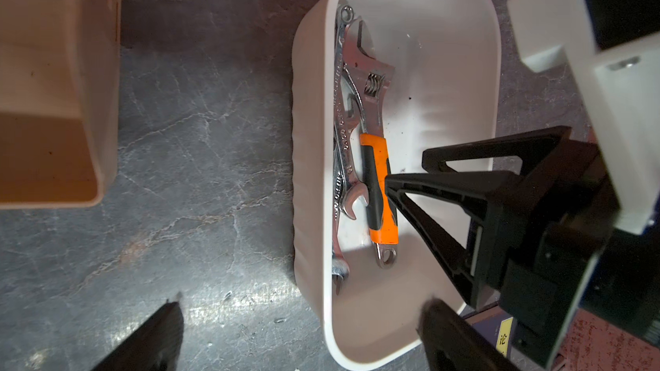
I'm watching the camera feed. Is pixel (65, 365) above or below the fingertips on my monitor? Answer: Pixel (65, 365) appears below the fingertips in the image.
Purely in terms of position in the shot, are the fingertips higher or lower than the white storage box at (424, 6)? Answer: In the shot, the fingertips appear lower than the white storage box at (424, 6).
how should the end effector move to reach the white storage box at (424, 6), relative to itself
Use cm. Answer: I can touch the white storage box at (424, 6) with my fingertips by moving 9.5 cm right, 9.7 cm up and 17.1 cm forward.
